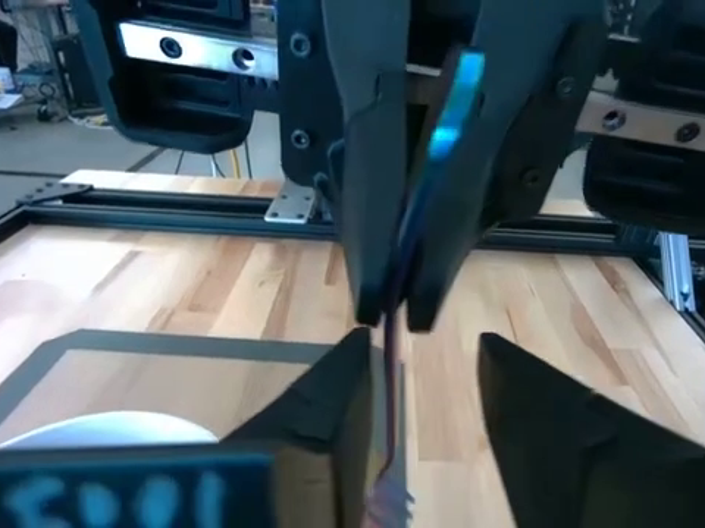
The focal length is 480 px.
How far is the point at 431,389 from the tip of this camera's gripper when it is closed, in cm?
27.0

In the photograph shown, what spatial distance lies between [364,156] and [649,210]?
10.1 cm

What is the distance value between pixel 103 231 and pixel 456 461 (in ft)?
1.559

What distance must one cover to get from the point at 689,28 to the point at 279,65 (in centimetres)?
10.1

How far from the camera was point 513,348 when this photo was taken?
0.092 m

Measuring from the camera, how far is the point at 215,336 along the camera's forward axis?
41.5 cm

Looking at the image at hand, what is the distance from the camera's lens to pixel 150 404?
0.349 m

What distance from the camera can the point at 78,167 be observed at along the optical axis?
2993 millimetres

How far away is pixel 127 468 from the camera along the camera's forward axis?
3.6 centimetres

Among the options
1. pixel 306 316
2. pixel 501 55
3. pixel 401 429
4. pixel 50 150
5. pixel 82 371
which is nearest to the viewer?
pixel 501 55

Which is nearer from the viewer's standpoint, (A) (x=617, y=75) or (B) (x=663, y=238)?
(A) (x=617, y=75)

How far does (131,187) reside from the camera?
0.662 m

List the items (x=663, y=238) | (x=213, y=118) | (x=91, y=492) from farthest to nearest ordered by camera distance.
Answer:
(x=663, y=238) → (x=213, y=118) → (x=91, y=492)

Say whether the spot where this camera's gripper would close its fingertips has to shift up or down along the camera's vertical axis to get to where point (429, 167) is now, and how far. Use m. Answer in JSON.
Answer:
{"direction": "up", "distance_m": 0.037}

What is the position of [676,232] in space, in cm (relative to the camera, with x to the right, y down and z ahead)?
(9.9, -1.0, 13.8)

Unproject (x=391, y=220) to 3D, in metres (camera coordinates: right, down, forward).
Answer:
(0.007, -0.007, 0.079)

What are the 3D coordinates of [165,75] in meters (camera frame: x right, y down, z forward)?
(-0.054, -0.055, 0.143)

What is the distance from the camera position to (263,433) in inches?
2.42

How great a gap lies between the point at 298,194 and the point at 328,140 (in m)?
0.507

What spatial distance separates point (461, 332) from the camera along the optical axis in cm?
42.6

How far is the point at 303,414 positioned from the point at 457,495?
26.2 cm

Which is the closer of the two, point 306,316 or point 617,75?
point 617,75

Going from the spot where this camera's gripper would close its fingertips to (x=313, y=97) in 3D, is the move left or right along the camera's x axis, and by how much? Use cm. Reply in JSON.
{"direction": "left", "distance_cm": 2.8}

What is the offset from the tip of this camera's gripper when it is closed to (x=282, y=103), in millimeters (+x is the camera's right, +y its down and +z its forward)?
(-36, -61, 14)

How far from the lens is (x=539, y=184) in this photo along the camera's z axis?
0.123m
